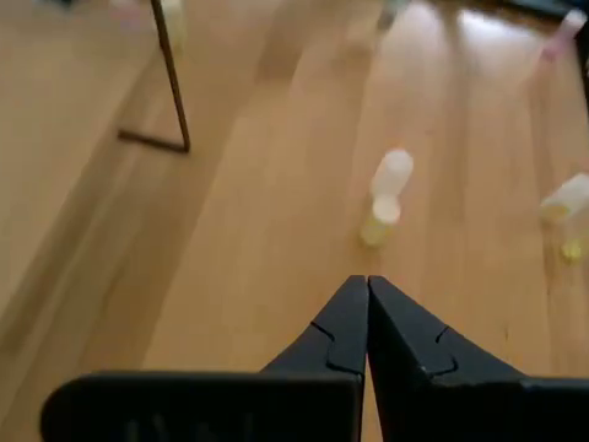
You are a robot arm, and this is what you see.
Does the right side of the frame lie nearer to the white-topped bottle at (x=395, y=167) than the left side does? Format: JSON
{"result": "yes"}
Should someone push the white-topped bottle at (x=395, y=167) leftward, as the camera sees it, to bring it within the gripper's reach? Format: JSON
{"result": "yes"}
